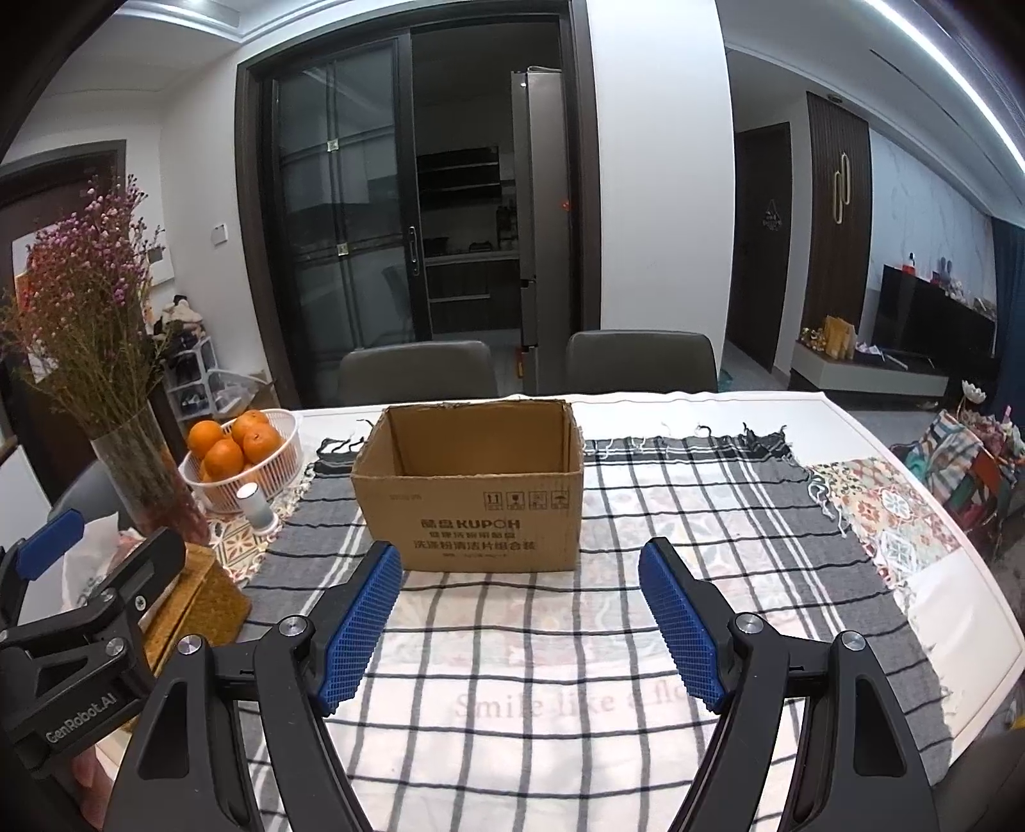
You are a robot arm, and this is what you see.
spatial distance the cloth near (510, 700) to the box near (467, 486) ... 21.1 cm
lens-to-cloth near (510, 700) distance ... 31.2 cm
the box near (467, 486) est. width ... 22.8 cm
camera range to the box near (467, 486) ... 36.9 cm
